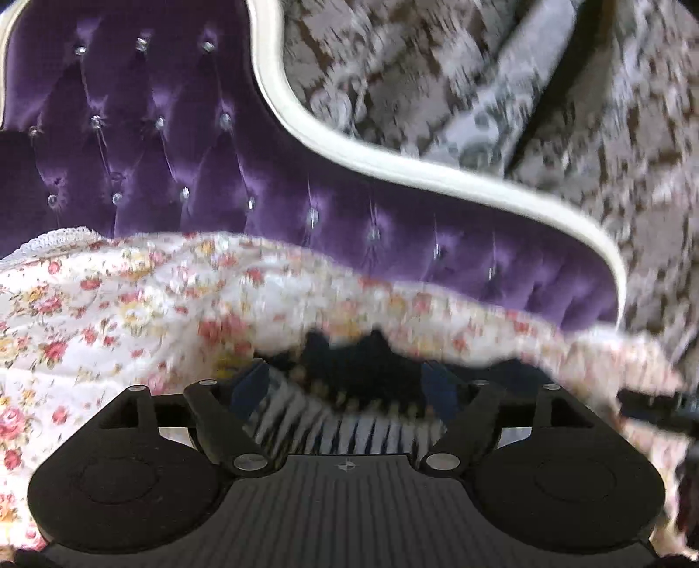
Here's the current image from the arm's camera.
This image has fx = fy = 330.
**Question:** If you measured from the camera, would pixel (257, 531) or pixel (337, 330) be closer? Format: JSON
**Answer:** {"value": "pixel (257, 531)"}

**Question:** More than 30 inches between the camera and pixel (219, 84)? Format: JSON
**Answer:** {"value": false}

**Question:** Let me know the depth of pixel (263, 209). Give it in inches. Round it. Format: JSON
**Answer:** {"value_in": 17}

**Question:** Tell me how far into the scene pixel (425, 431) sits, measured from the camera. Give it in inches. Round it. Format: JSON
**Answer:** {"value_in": 8}

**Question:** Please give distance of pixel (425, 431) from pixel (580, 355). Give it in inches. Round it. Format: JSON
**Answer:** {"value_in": 15}

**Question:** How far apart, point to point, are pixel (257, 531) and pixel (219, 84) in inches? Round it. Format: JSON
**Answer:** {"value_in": 18}

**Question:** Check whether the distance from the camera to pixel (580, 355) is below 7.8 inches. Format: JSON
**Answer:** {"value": false}

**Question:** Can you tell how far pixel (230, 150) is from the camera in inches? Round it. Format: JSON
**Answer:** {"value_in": 15}

